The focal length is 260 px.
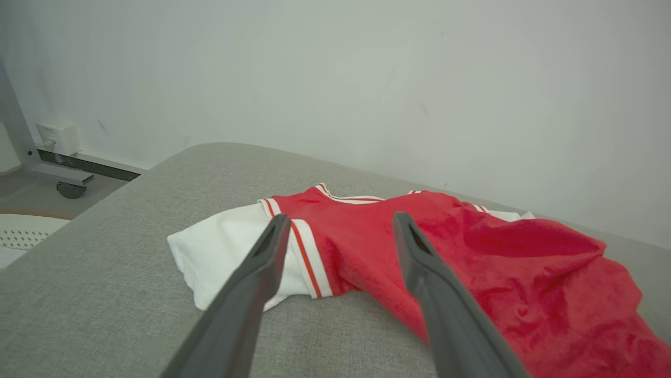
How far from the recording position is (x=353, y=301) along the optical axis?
20.9cm

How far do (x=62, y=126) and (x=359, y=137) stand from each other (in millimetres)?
895

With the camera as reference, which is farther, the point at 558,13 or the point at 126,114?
the point at 126,114

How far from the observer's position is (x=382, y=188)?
1.276ft

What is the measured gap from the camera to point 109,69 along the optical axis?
66.0 centimetres

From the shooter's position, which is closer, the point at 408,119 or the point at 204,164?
the point at 204,164

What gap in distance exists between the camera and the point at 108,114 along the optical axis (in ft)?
2.384

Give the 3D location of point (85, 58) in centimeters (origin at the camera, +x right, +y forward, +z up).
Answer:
(-67.2, 64.9, 38.0)

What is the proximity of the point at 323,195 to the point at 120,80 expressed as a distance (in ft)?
2.453

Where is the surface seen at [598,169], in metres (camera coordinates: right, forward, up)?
(0.722, 0.674, 0.083)

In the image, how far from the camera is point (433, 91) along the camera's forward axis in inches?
24.34

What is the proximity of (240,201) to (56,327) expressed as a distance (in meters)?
0.178

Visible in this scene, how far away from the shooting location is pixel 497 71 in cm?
58.3

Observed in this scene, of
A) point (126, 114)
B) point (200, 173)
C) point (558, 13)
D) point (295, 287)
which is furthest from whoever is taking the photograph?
point (126, 114)

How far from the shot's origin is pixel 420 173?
728 mm

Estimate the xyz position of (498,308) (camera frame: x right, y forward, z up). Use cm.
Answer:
(12.8, 19.9, -8.6)

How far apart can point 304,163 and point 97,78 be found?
2.345 ft

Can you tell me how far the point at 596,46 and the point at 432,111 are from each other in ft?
1.236

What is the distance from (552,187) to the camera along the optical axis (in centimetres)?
71.1

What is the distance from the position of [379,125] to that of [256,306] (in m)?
0.653

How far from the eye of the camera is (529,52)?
55.8 centimetres

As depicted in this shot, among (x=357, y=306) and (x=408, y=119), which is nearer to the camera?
(x=357, y=306)

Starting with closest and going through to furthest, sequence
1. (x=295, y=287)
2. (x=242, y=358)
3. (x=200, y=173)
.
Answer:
(x=242, y=358) → (x=295, y=287) → (x=200, y=173)
